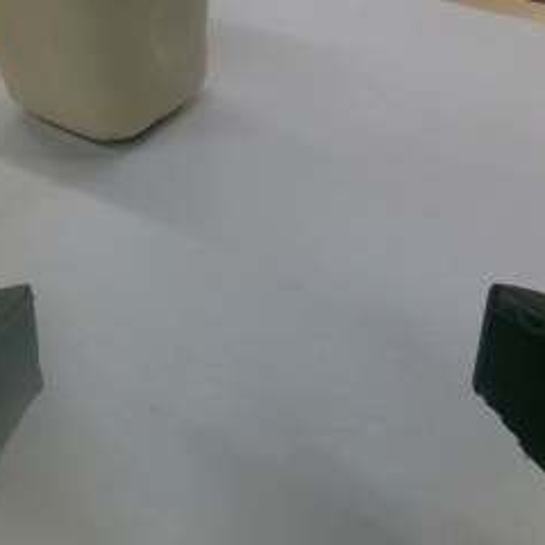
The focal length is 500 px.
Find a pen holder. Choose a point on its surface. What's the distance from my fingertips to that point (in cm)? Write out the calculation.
Where the fingertips would meet: pixel (251, 300), depth ≈ 11.2 cm
Pen holder: pixel (101, 60), depth ≈ 19.4 cm
Forward = object depth - fingertip depth = 19.4 - 11.2 = 8.2 cm
Right of the fingertips ≈ -5.3 cm
Down from the fingertips ≈ -9.0 cm
Total distance = √(forward² + right² + down²) = √(8.2² + (-5.3)² + (-9.0)²) = 13.3 cm
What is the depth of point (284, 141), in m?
0.233
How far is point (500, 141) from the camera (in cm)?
23.3
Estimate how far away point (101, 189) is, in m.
0.208
